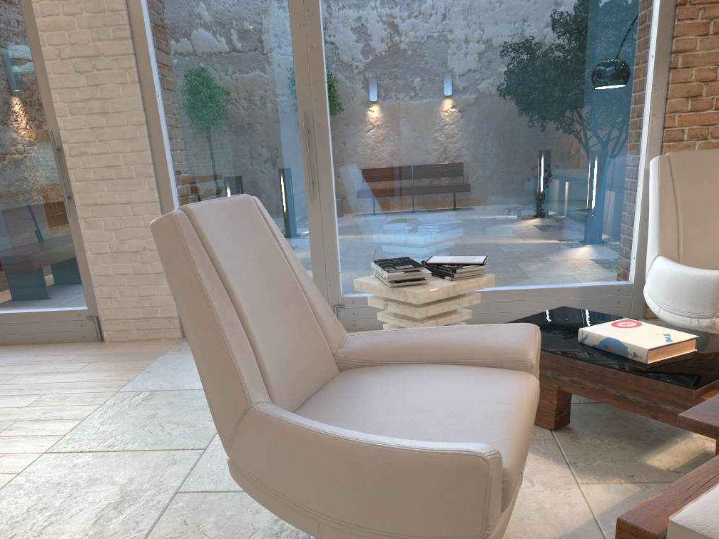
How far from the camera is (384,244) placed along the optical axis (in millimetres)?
4029

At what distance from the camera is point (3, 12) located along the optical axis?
3963 millimetres

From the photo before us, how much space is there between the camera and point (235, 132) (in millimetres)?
3982

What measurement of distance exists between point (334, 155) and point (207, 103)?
0.82m

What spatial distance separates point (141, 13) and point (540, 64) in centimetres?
227

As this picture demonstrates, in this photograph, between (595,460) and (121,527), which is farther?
(595,460)

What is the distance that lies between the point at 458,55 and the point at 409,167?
0.65 m

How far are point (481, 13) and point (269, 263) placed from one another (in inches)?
98.7

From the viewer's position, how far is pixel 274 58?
3892mm

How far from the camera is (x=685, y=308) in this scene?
2775 millimetres

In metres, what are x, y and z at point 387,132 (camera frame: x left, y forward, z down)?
(-0.17, 3.91, -0.80)

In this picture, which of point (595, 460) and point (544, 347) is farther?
point (544, 347)

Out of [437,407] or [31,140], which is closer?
[437,407]

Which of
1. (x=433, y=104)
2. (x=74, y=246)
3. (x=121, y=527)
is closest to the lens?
(x=121, y=527)

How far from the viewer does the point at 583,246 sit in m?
3.94

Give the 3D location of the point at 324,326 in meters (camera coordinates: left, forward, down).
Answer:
(0.11, 2.03, 0.18)

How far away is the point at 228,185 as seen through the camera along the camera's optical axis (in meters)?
4.04

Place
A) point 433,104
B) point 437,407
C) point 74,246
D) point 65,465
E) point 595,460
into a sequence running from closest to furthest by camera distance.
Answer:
1. point 437,407
2. point 595,460
3. point 65,465
4. point 433,104
5. point 74,246

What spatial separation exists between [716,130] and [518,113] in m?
1.09

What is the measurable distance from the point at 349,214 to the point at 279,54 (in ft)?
3.20

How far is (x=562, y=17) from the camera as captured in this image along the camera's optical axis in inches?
147

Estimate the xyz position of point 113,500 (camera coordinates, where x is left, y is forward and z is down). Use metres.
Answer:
(0.87, 2.08, 0.81)

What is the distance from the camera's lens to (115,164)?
3970 millimetres
